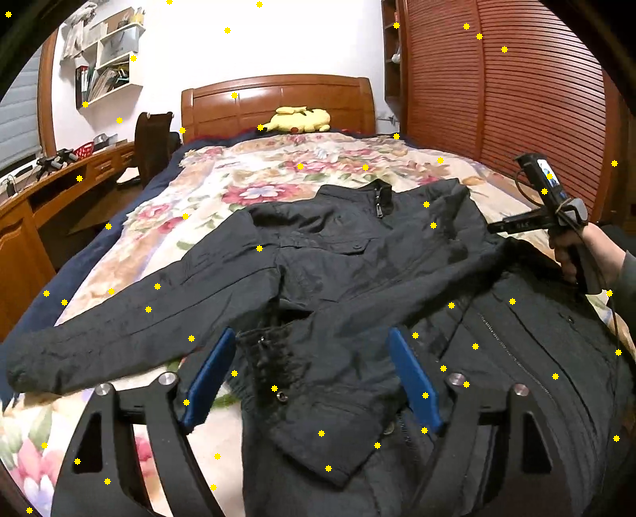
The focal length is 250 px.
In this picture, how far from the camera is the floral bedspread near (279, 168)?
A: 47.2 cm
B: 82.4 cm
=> B
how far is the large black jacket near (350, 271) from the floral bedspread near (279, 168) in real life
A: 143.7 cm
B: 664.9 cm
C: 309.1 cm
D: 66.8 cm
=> D
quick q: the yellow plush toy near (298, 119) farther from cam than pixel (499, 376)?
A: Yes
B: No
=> A
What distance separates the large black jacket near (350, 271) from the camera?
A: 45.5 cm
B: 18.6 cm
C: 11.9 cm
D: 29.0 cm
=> D
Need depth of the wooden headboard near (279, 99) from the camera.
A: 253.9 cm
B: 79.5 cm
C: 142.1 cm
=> C
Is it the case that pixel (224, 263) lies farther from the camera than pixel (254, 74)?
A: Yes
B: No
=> B
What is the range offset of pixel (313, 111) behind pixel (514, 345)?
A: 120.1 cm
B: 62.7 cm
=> A
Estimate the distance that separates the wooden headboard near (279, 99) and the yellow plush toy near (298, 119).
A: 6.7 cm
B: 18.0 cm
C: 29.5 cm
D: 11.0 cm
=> C
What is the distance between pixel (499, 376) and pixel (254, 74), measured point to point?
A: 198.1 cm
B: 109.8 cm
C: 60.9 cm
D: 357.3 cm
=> A
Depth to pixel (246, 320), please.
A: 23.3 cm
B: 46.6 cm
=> A
